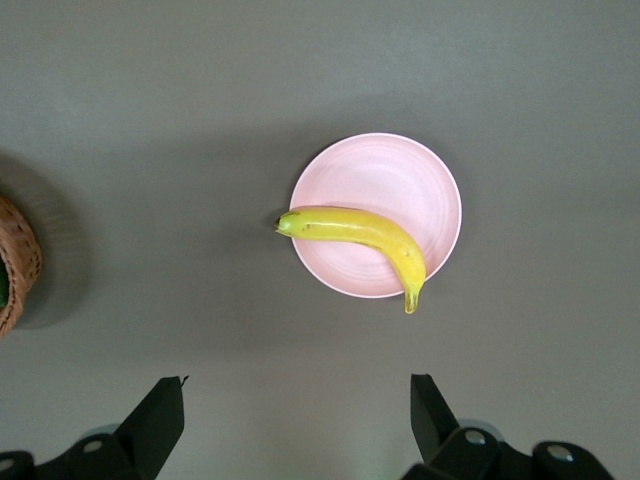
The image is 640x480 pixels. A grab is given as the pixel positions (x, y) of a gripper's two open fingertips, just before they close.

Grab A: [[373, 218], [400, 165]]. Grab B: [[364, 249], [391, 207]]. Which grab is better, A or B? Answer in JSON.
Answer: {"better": "B", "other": "too_narrow"}

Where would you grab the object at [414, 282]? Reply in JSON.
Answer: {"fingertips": [[349, 244], [384, 207]]}

